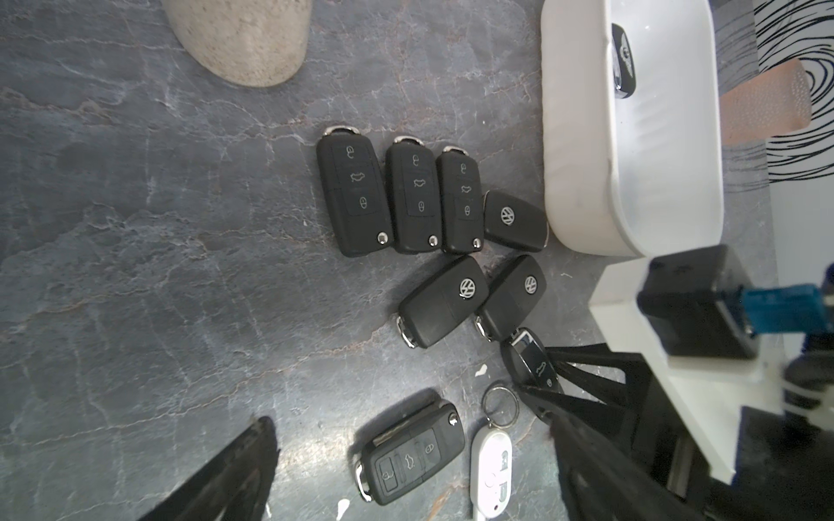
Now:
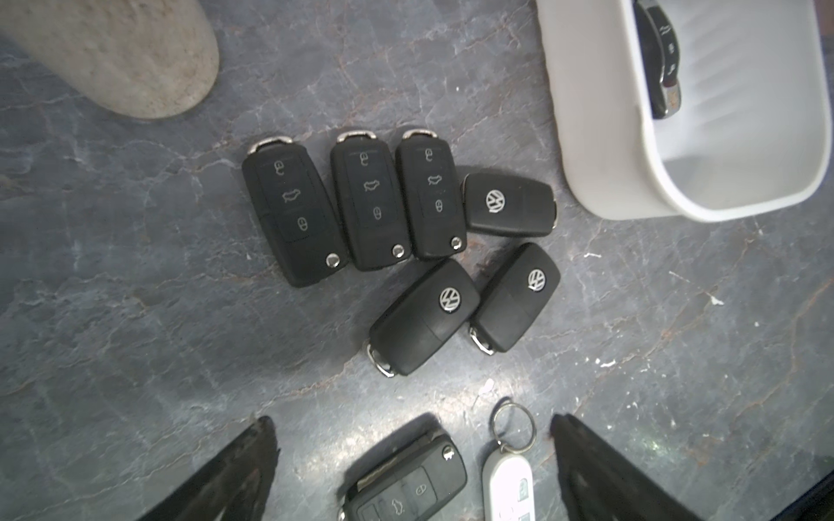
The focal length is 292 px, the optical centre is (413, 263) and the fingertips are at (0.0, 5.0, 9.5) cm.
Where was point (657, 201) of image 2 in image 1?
[617, 234]
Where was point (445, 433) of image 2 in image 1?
[450, 403]
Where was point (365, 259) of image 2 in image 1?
[407, 242]
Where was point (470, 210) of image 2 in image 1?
[487, 219]
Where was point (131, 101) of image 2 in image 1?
[237, 67]
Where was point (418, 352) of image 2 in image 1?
[438, 329]
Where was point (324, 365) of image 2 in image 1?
[356, 331]
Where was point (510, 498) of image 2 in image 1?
[494, 467]
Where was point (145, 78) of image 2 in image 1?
[263, 52]
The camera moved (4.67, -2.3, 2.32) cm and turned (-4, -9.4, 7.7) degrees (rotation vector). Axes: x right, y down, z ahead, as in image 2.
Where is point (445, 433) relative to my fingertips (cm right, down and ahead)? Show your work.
In image 1: (450, 403)
Lens distortion: small
With the camera's turn undone = (450, 403) rotated by (4, 9.4, -7.7) degrees = (516, 374)
Parallax in x = 516 − 445 = 71 px
Pixels from centre = 516 − 413 = 103 px
Depth = (focal length × move right − pixels from centre × move ahead) ÷ parallax = (292 × 4.67 − 103 × 2.32) ÷ 71 = (1363.64 − 238.96) ÷ 71 = 1124.68 ÷ 71 = 15.8 cm
Right of the camera ≈ 1.7 cm
Down from the camera ≈ 8.6 cm
Offset = (right, down, depth) − fingertips = (1.7, 8.6, 15.8) − (0.0, 5.0, 9.5) = (1.7, 3.6, 6.3) cm
If I closed now, would that point be between the fingertips? no
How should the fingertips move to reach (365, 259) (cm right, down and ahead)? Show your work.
In image 1: (407, 242)
Lens distortion: small
With the camera's turn undone = (407, 242) rotated by (4, 9.4, -7.7) degrees = (451, 219)
Parallax in x = 451 − 365 = 86 px
Pixels from centre = 451 − 413 = 38 px
Depth = (focal length × move right − pixels from centre × move ahead) ÷ parallax = (292 × 4.67 − 38 × 2.32) ÷ 86 = (1363.64 − 88.16) ÷ 86 = 1275.48 ÷ 86 = 14.8 cm
Right of the camera = (x − centre x) × depth ÷ focal length = (365 − 413) × 14.8 ÷ 292 = -2.4 cm
Down from the camera = (y − centre y) × depth ÷ focal length = (259 − 263) × 14.8 ÷ 292 = -0.2 cm
Offset = (right, down, depth) − fingertips = (-2.4, -0.2, 14.8) − (0.0, 5.0, 9.5) = (-2.4, -5.2, 5.3) cm
If I closed now, would that point be between the fingertips? no
